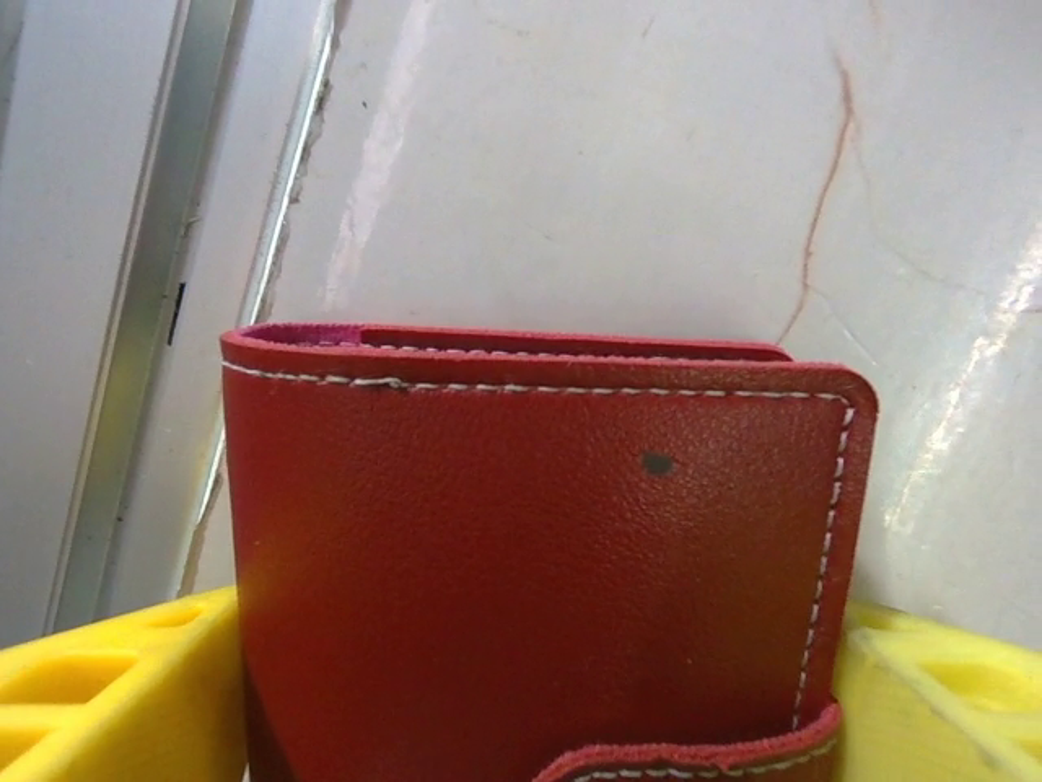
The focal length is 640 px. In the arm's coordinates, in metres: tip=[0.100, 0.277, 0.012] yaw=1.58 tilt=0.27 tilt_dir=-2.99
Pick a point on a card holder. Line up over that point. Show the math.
Card holder: at (538, 556)
Going straight down, the gripper lands at: (527, 619)
Error right in the image ≈ 0.002 m
Error up in the image ≈ 0.023 m
Image right, in the arm's axes = (cos(yaw), sin(yaw)) = (cos(1.58), sin(1.58)) = (-0.009, 1.000)
Image up, in the arm's axes = (-sin(yaw), cos(yaw)) = (-1.000, -0.009)
Move = error right × image right + error up × image up = 0.002 × (-0.009, 1.000) + 0.023 × (-1.000, -0.009) = (-0.023, 0.002) m
New position = tip + move = (0.100, 0.277) + (-0.023, 0.002) = (0.077, 0.279) m
Length of the move = √((-0.023)² + 0.002²) = 0.023 m
Lined up before the move (within 0.02 m)? 0.023 ≥ 0.02, so no
